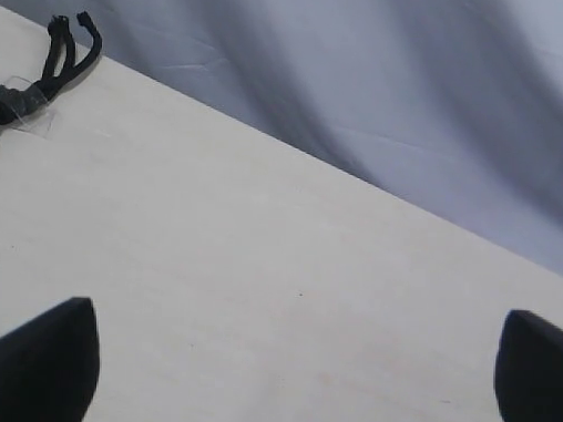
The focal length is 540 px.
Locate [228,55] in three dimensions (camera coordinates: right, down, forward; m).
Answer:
(-0.084, -0.248, 0.873)

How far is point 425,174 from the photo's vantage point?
0.858 m

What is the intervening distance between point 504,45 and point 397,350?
1.569 ft

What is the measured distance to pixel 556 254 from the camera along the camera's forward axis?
2.815ft

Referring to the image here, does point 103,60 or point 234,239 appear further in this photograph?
point 103,60

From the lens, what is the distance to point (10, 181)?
411mm

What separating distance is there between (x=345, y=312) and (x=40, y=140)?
281 millimetres

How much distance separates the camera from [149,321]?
1.227ft

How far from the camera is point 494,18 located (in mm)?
696

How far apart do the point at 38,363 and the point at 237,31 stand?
80.4 centimetres

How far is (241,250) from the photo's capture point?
436mm

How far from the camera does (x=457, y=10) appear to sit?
0.712 meters

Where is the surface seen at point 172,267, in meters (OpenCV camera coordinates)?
(-0.081, 0.042, 0.406)

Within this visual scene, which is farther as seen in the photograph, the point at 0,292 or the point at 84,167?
the point at 84,167

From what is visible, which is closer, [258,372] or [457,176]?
[258,372]

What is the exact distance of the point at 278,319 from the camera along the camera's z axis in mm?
406

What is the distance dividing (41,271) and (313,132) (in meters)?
0.588
